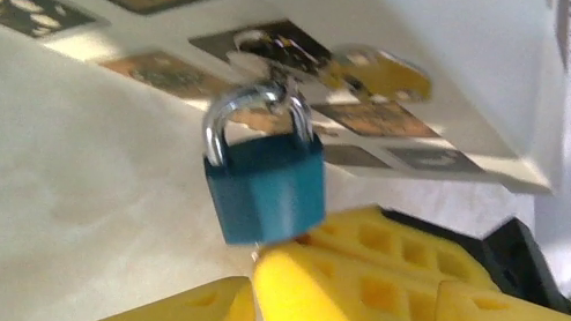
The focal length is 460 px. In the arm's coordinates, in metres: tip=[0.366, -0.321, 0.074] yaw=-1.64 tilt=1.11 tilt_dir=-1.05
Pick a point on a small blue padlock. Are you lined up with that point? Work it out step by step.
Small blue padlock: pixel (265, 181)
Spot straight below the gripper: (167, 269)
Offset right in the picture ≈ -0.011 m, ignoring height (the point only appears right of the landing spot because of the viewpoint)
Offset up in the picture ≈ 0.025 m
Picture right, in the arm's axes = (cos(yaw), sin(yaw)) = (cos(-1.64), sin(-1.64)) = (-0.069, -0.998)
Picture up, in the arm's axes = (-sin(yaw), cos(yaw)) = (0.998, -0.069)
Move = offset right · picture right + offset up · picture up = -0.011 · (-0.069, -0.998) + 0.025 · (0.998, -0.069) = (0.026, 0.009) m
New position = tip + move = (0.366, -0.321) + (0.026, 0.009) = (0.392, -0.312) m
Distance to move = √(0.026² + 0.009²) = 0.028 m
Lined up (within 0.02 m)? 0.028 ≥ 0.02, so no
